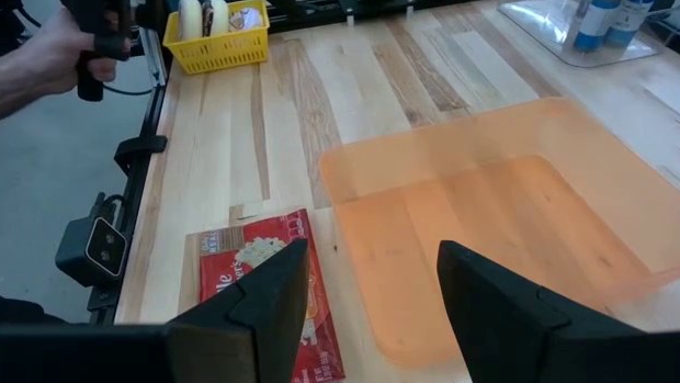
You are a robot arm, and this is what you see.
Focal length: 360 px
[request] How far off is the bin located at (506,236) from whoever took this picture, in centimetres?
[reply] ~32.6 centimetres
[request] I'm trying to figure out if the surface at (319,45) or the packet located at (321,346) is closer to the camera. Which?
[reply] the packet located at (321,346)
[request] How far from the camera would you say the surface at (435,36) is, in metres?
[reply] ~0.578 metres
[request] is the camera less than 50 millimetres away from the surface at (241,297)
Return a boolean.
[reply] false
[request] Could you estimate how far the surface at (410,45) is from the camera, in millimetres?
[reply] ~566 millimetres
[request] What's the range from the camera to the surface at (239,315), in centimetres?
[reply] ~6.2 centimetres
